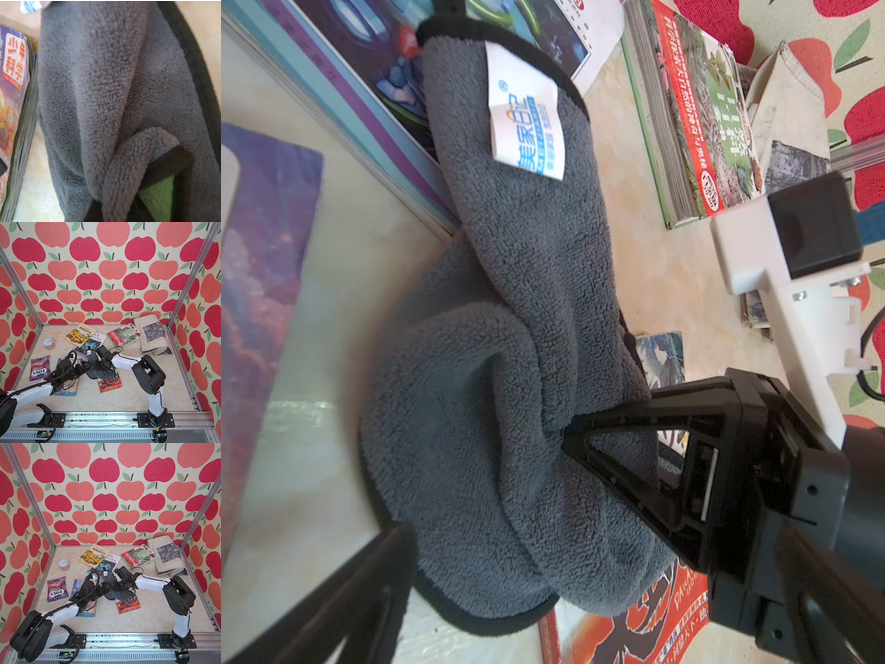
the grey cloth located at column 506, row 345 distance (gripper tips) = 2.5 inches
